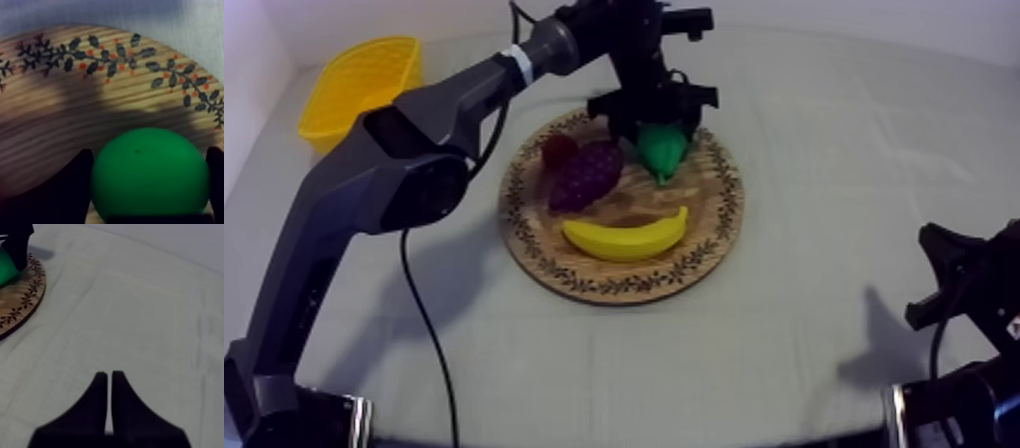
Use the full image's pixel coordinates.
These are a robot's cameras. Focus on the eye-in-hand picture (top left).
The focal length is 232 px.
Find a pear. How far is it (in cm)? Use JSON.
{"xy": [149, 173], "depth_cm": 11.1}
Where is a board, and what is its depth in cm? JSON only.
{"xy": [35, 119], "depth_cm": 13.5}
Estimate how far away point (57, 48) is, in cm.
12.3
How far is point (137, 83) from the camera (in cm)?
14.2
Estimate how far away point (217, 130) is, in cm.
16.4
